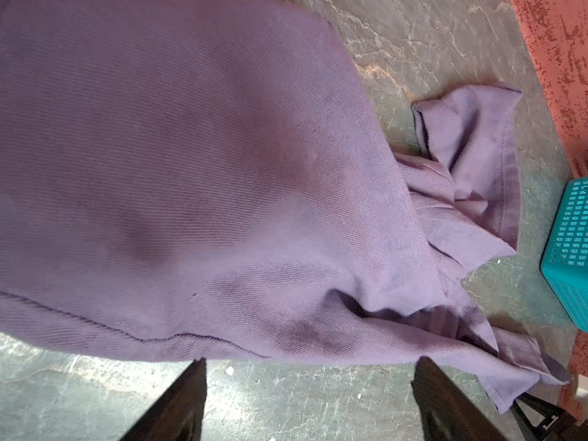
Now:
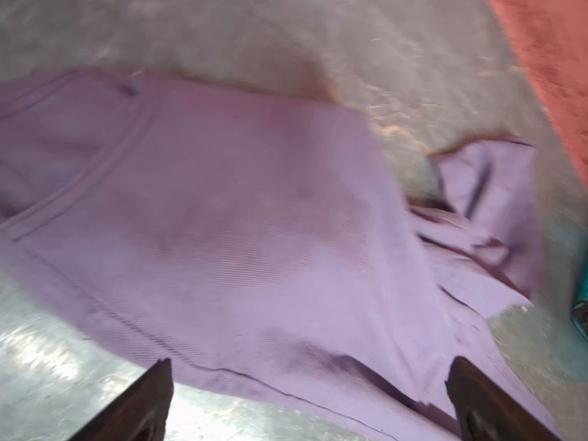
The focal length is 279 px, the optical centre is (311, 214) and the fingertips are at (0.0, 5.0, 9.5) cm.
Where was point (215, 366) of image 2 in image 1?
[169, 335]
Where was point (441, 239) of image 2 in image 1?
[424, 187]
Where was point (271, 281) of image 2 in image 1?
[225, 236]
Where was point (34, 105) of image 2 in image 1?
out of view
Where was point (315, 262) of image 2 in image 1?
[281, 210]
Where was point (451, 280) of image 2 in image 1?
[434, 231]
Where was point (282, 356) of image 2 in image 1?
[253, 313]
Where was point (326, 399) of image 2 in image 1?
[306, 361]
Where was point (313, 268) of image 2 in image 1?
[279, 217]
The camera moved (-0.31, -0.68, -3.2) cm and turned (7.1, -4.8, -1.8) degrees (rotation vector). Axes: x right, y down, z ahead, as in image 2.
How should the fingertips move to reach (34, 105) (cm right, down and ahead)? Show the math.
Match in image 1: out of view, so can't triangulate
Estimated depth ~ 17.0 cm
Right of the camera ~ -16.9 cm
Down from the camera ~ -6.2 cm
Offset = (right, down, depth) - fingertips = (-16.9, -6.2, 17.0) - (0.0, 5.0, 9.5) = (-16.9, -11.2, 7.5) cm
Between the fingers? no
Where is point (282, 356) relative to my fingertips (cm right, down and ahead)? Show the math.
Match in image 1: (253, 313)
Lens distortion: small, but non-square pixels can throw off triangulation
Estimated depth ~ 22.6 cm
Right of the camera ~ -2.3 cm
Down from the camera ~ 10.7 cm
Offset = (right, down, depth) - fingertips = (-2.3, 10.7, 22.6) - (0.0, 5.0, 9.5) = (-2.3, 5.7, 13.1) cm
Between the fingers? no
